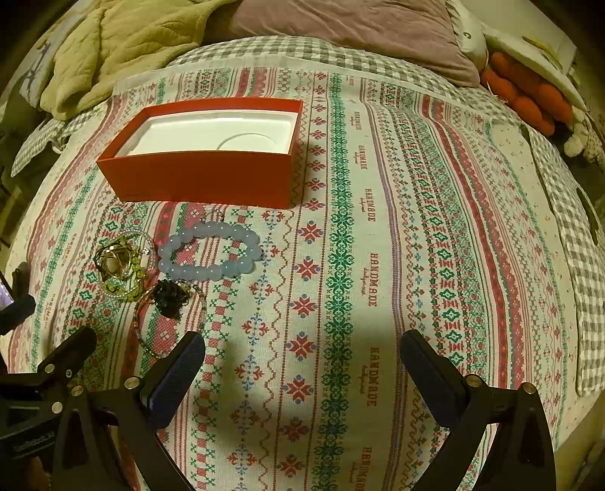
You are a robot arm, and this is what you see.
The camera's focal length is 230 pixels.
Find the distance between the spot at pixel 233,249 and the camera. Use mm. Reply in plain English.
Around 171 mm.
How far into the scene is the spot at pixel 305,452, counting from the camera? Use mm. Reply in plain English.
Looks like 113 mm.
Check whether the spot at pixel 264,461 lies at a greater depth than the spot at pixel 274,193. Yes or no?
no
How far does the spot at pixel 244,212 lie from the point of view of this shot? Use mm. Reply in plain English.
Somewhere near 182 mm.
The spot at pixel 227,312 or the spot at pixel 432,164, which one's closer? Reply in plain English.
The spot at pixel 227,312, it seems.
What's the 3D distance the spot at pixel 432,164 to the spot at pixel 244,212? Use mm. Reply in plain English.
They're about 223 mm apart.
